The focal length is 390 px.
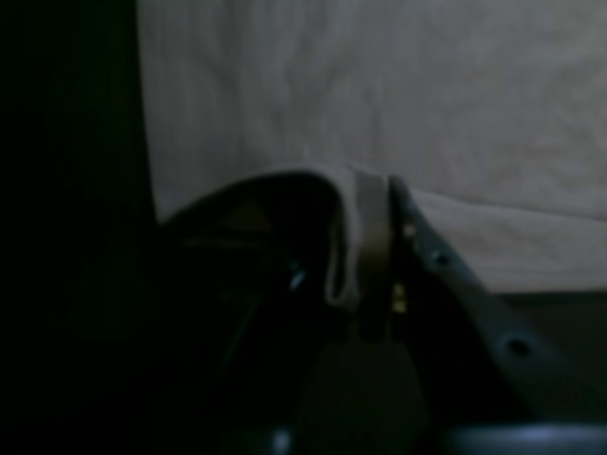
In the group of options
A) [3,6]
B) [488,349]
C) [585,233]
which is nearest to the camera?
[488,349]

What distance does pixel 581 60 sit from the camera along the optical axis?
231 millimetres

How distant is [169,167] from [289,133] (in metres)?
0.050

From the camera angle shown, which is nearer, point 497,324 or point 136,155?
point 497,324

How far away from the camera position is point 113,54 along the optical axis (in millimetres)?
157

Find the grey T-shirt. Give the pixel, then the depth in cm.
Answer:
(470, 88), 20.3 cm

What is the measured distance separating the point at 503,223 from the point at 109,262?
0.590 ft

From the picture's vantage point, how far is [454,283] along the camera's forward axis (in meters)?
0.074

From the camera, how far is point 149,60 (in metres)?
0.160

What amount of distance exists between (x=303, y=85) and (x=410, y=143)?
0.059m

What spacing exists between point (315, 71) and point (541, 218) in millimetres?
147

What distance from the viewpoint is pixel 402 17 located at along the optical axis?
0.194 m

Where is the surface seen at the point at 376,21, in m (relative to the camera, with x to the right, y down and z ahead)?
(0.037, -0.104, 0.189)

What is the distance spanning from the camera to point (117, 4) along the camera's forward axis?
0.519 ft

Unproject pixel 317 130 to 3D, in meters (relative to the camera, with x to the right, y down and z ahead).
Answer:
(0.007, -0.044, 0.176)

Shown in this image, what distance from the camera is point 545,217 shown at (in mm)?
204

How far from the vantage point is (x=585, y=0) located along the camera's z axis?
236mm
